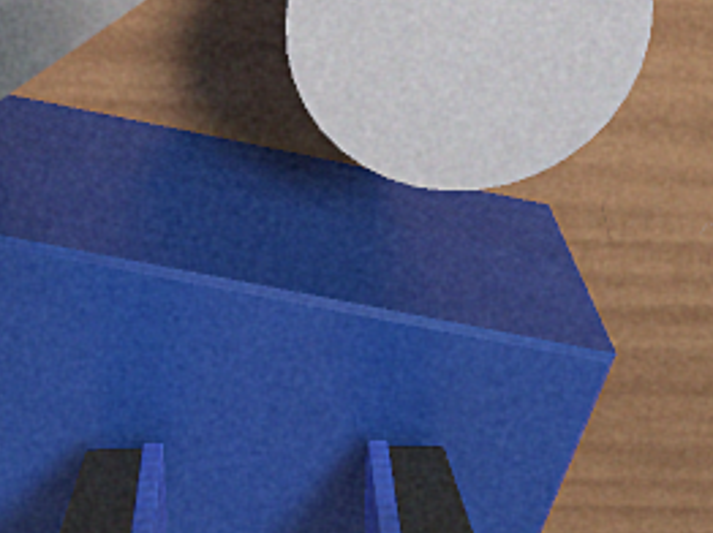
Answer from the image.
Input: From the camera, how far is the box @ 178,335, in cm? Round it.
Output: Around 12 cm
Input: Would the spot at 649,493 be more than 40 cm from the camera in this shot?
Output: No
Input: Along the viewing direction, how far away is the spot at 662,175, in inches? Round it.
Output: Around 6 in
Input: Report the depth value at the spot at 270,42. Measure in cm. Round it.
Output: Around 14 cm
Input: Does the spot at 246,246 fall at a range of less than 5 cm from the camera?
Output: No
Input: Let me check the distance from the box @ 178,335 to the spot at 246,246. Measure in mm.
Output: Around 12 mm
